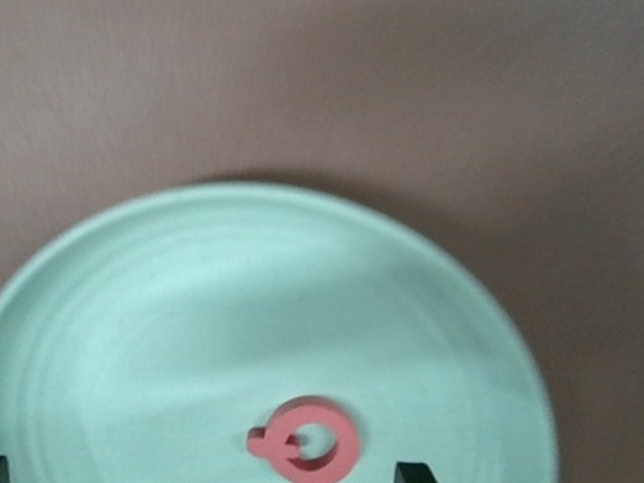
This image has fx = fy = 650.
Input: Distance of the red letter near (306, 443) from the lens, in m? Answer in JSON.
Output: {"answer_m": 0.232}
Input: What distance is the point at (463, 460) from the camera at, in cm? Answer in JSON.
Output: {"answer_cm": 23.0}
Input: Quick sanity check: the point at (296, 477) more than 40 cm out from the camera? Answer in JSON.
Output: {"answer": false}
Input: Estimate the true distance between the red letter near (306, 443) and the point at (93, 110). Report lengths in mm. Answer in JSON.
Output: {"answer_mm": 137}
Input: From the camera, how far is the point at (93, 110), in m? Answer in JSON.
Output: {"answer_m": 0.210}
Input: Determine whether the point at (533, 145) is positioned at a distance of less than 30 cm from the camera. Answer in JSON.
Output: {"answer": true}
